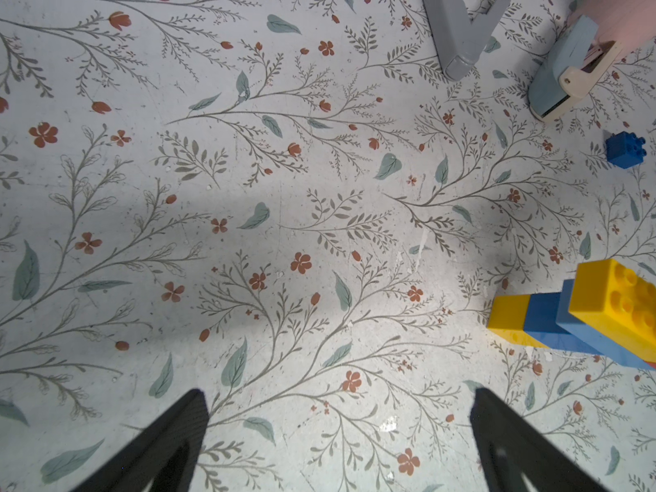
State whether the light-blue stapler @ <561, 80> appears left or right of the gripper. Right
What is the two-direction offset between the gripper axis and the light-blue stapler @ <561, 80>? Right 9.6 in and up 4.0 in
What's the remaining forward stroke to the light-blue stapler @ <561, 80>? 11.0 in
